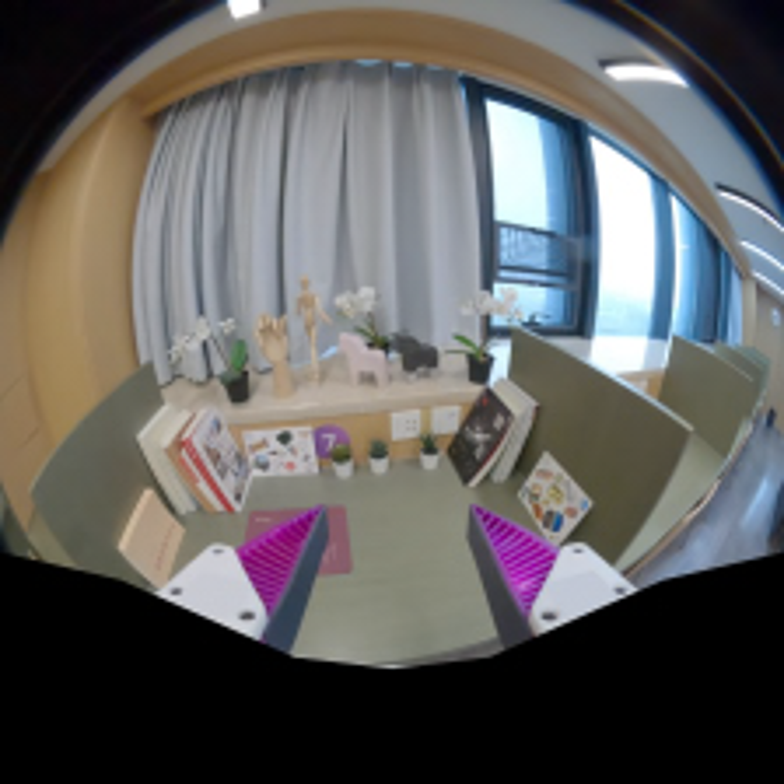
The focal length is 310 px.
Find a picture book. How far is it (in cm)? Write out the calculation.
Pixel: (484, 432)
Edges: (460, 479), (499, 400)
Span in the image = sqrt((499 - 460)^2 + (479 - 400)^2) = 88 px
True span ≈ 24.9 cm
Distance from the camera = focal length * true span / span in the image = 310 * 24.9 / 88 = 87.7 cm
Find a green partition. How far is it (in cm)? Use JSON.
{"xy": [603, 428], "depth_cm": 50.4}
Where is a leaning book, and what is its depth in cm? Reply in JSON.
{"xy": [183, 449], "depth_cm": 62.4}
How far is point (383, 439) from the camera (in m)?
0.898
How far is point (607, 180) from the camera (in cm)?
110.5
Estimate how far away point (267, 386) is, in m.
0.943
